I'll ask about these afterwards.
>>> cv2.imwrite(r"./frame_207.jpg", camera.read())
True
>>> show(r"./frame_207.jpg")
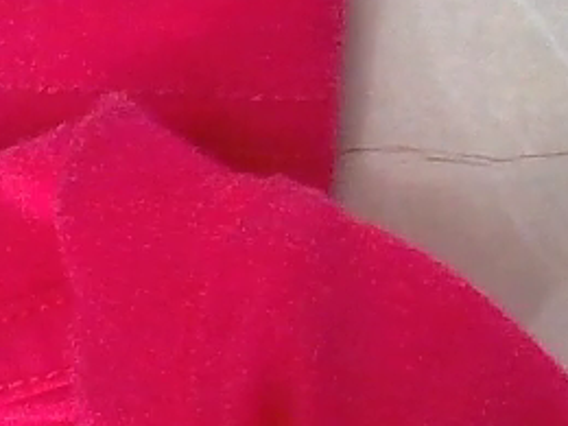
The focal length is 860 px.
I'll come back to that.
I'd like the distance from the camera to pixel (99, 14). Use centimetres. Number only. 11.0
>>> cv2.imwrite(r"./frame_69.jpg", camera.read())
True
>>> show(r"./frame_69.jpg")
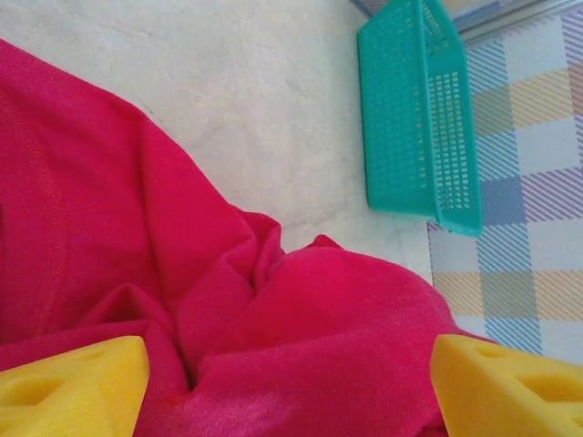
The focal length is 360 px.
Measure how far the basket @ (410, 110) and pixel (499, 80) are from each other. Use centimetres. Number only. 36.7
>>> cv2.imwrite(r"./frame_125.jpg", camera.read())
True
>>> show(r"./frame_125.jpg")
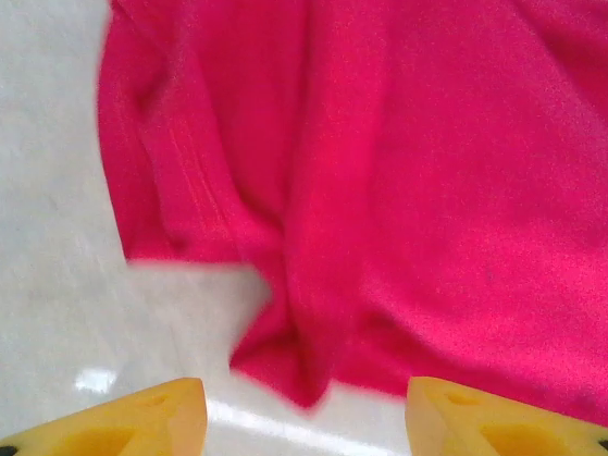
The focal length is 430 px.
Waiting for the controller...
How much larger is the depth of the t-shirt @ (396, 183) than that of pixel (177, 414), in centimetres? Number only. 9.9
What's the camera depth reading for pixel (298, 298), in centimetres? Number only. 17.1
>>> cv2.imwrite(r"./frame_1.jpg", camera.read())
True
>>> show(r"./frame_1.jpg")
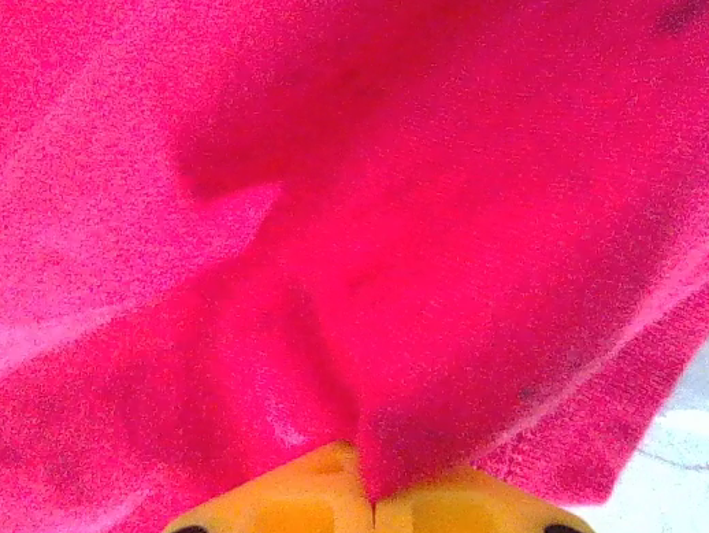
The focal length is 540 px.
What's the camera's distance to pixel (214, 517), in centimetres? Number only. 6.6
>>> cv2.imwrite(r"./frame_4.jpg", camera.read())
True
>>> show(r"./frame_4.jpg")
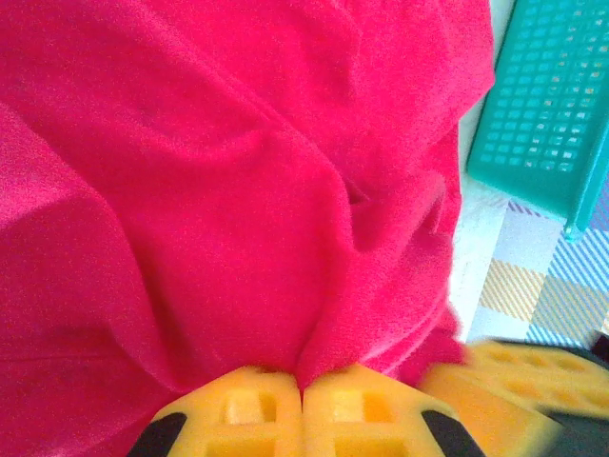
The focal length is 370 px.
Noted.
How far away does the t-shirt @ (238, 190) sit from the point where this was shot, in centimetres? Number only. 11.7
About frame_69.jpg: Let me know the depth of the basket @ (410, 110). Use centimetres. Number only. 44.8
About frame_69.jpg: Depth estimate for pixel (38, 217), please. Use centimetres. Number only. 18.1
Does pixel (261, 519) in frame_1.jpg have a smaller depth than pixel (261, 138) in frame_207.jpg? Yes.
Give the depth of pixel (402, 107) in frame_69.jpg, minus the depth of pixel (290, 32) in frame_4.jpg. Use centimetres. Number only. 31.2
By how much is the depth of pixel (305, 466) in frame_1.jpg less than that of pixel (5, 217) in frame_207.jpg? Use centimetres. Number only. 3.0
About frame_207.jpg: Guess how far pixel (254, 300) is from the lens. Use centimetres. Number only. 9.3
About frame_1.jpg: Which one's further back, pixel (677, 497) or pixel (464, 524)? pixel (677, 497)
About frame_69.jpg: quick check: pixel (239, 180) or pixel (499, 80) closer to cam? pixel (239, 180)
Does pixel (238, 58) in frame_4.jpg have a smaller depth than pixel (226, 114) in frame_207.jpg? No.
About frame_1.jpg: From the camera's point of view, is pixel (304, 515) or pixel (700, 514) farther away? pixel (700, 514)
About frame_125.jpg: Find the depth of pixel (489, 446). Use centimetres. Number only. 6.2
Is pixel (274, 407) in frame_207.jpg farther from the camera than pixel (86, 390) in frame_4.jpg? No.
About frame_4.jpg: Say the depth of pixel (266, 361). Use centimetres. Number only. 8.4
